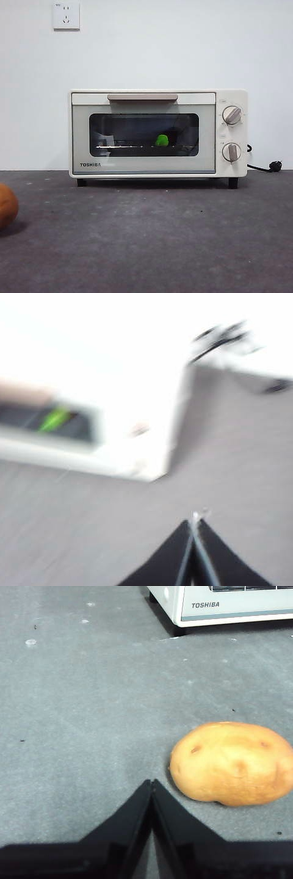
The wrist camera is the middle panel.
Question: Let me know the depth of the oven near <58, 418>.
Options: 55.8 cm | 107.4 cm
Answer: 55.8 cm

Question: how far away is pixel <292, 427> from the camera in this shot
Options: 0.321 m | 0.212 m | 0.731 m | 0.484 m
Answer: 0.731 m

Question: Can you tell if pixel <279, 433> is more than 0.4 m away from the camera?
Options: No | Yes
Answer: Yes

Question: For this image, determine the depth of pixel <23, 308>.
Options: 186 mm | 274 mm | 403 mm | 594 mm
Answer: 594 mm

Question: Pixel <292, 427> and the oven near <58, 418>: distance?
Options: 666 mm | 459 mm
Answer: 459 mm

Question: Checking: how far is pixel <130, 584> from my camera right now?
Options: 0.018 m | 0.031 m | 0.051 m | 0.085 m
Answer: 0.085 m

